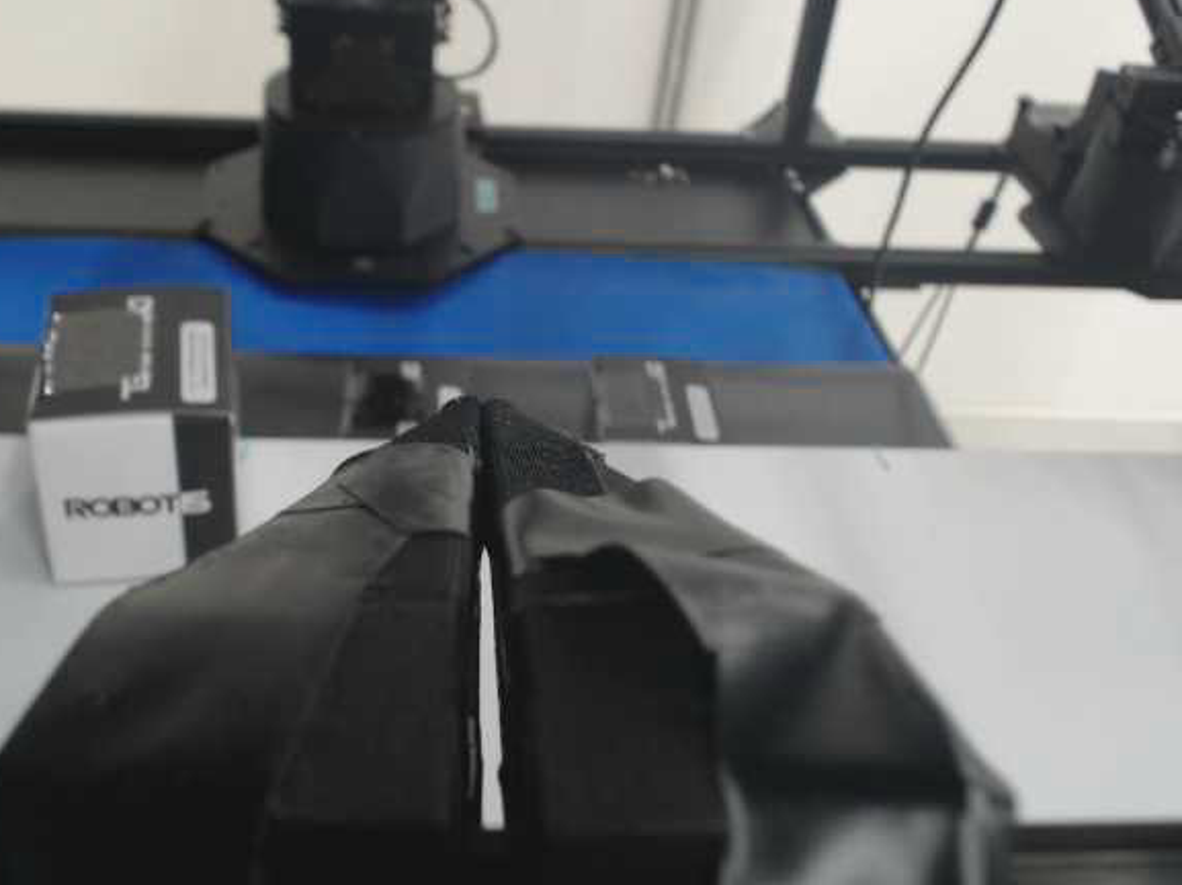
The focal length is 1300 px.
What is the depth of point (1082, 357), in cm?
205.9
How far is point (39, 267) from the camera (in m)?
0.802
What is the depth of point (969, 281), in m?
0.916
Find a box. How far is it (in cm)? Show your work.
Location: (132, 398)
Endpoints: (30, 439), (236, 429)
Apparent size = √((236 − 30)² + (439 − 429)²) = 206 px
True size ≈ 5.1 cm
Distance from the camera = focal length × true size / apparent size = 1300 × 5.1 / 206 = 32.2 cm
